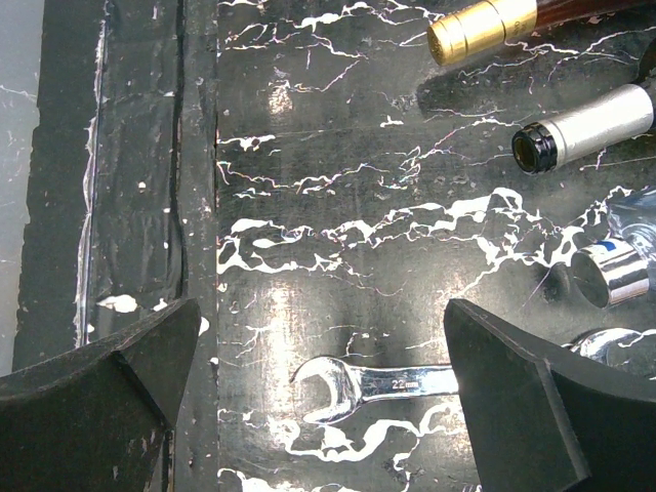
Was the camera aimed too far right to have the gold-capped dark bottle near 493,21 centred?
A: yes B: no
Answer: B
Name the side of the silver cap near 608,265 where the gold-capped dark bottle near 493,21 isn't, left or right.
A: right B: left
Answer: A
If pixel rows were numbered from the bottom of the photo upward, which of the silver cap near 608,265 or the gold-capped dark bottle near 493,21 would sit on a higher-numbered row?
A: the silver cap B: the gold-capped dark bottle
Answer: B
